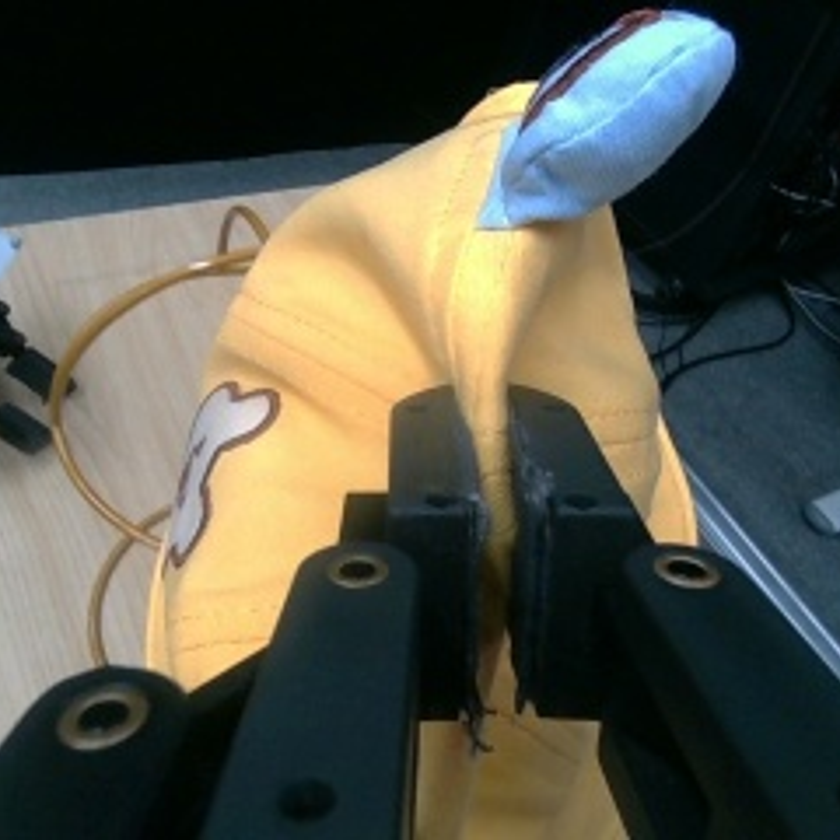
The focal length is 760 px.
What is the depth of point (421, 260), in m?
0.115
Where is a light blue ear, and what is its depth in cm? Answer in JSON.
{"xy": [628, 96], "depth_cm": 9.7}
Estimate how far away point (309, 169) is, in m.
1.799
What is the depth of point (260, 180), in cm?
174.3
